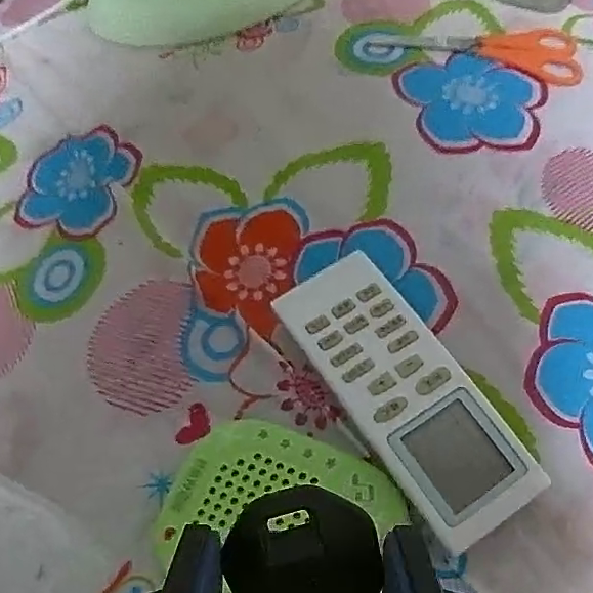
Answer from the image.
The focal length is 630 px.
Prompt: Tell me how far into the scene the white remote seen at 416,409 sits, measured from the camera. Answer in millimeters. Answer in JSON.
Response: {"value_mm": 224}

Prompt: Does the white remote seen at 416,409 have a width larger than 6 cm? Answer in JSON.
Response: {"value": false}

